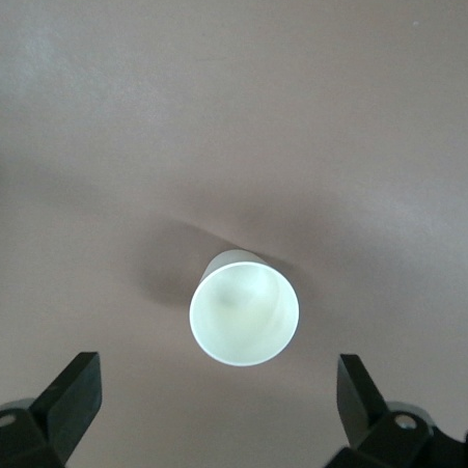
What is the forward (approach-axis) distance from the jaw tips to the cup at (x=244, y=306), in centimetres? Approx. 19.5 centimetres.
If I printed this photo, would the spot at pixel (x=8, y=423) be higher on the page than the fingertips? No.
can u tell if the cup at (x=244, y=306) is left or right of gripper Right, judging by the image.
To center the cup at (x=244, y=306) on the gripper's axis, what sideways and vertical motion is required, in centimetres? Go 1.0 centimetres right and 3.0 centimetres down.
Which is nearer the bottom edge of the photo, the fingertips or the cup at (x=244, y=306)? The fingertips are nearer the bottom of the photo than the cup at (x=244, y=306).
